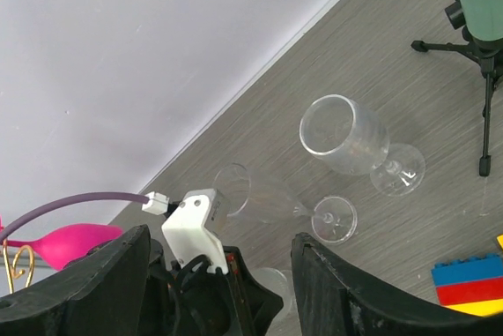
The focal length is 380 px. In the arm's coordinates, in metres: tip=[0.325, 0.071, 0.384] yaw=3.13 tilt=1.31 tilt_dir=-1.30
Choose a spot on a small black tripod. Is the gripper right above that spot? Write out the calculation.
Small black tripod: at (502, 62)
Going straight down, the gripper lands at: (461, 288)
Gap right in the image ~ 0.079 m
Gap up in the image ~ 0.205 m
Image right, in the arm's axes = (cos(yaw), sin(yaw)) = (cos(3.13), sin(3.13)) = (-1.000, 0.012)
Image up, in the arm's axes = (-sin(yaw), cos(yaw)) = (-0.012, -1.000)
Move = gap right * image right + gap up * image up = 0.079 * (-1.000, 0.012) + 0.205 * (-0.012, -1.000) = (-0.081, -0.204) m
Goal = tip + move = (0.325, 0.071) + (-0.081, -0.204) = (0.244, -0.133) m
Distance to move = sqrt((-0.081)**2 + (-0.204)**2) = 0.219 m
Lined up (within 0.02 m)? 0.219 >= 0.02, so no
